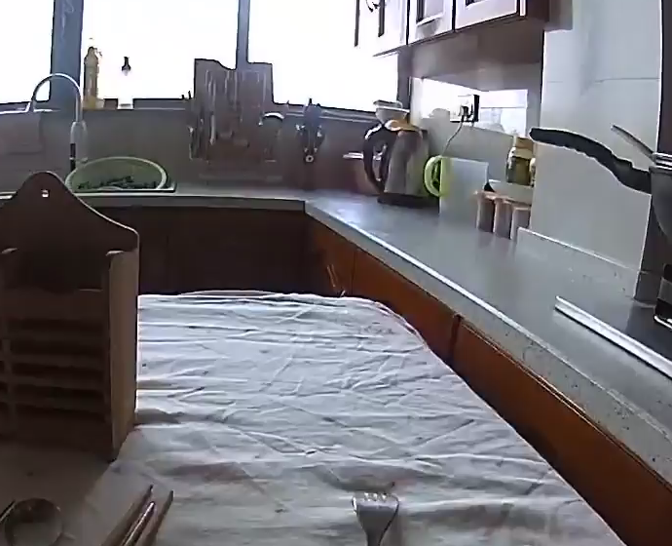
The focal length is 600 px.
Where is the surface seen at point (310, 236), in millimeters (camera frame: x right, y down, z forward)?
(-64, -92, 1523)

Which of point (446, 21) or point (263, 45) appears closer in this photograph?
point (446, 21)

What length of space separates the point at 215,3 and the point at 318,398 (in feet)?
6.68

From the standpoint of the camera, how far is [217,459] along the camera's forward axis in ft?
1.34

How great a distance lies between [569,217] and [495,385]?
1.726 feet

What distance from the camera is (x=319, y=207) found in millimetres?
1426

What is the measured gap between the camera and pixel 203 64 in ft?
6.41

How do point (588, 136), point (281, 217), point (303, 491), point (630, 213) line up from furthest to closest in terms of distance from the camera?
point (281, 217)
point (588, 136)
point (630, 213)
point (303, 491)

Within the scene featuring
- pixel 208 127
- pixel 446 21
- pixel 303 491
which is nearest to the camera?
pixel 303 491

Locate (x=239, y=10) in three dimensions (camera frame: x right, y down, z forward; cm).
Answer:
(-33.5, -103.7, 217.2)

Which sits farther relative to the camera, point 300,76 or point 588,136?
point 300,76

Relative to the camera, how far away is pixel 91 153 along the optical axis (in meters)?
1.91

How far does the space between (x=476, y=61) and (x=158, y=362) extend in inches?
42.97

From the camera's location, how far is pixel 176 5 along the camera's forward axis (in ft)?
6.97

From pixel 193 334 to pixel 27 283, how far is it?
0.35 meters

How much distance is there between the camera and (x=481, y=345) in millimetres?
652

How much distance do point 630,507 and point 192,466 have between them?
32.7cm

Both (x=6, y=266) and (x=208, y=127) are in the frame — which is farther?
(x=208, y=127)

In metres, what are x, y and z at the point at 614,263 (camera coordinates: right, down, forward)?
(0.448, -0.030, 0.894)

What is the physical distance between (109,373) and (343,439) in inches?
8.54

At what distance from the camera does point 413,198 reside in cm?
174.0

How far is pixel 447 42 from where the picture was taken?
1453 millimetres

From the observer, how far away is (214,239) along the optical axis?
1.54 meters
